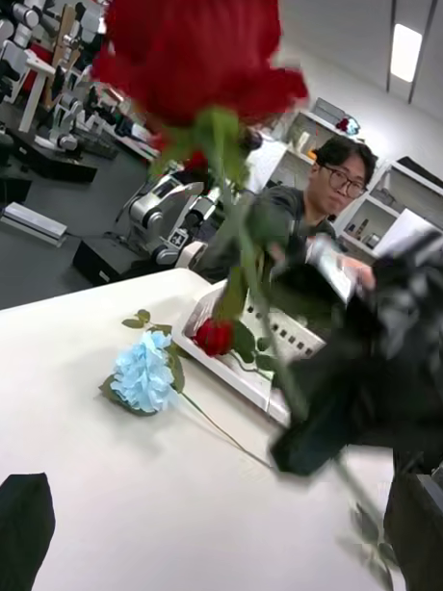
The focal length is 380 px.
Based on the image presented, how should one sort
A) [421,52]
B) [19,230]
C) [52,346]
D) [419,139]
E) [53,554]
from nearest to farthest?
[53,554], [52,346], [19,230], [421,52], [419,139]

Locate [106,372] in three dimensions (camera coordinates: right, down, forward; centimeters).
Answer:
(-18.1, 12.1, 59.2)

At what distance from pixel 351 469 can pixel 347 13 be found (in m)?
4.964

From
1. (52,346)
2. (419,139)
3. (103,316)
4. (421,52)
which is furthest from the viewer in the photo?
(419,139)

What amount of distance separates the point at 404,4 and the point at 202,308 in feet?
14.090

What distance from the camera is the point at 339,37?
14.710 feet

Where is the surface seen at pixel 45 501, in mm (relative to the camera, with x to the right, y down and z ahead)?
(-47, 55, 99)

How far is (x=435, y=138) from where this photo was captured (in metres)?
4.617

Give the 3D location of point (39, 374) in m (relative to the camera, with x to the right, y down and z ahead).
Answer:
(-0.251, 0.110, 0.516)

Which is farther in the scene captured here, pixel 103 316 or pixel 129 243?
pixel 129 243

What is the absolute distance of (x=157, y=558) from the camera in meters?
0.392

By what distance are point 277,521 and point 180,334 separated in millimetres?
353

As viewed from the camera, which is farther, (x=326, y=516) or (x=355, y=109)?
(x=355, y=109)

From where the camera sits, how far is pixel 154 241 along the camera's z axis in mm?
2326

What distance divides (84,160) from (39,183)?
49.10 inches

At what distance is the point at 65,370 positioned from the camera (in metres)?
0.550

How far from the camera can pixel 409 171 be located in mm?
4532

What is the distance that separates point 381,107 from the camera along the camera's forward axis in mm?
4810

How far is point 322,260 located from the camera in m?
0.231

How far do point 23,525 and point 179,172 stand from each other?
2.345m

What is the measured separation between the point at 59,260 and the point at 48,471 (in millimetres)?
2121

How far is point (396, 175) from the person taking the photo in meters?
4.595

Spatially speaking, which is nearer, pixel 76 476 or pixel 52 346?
pixel 76 476
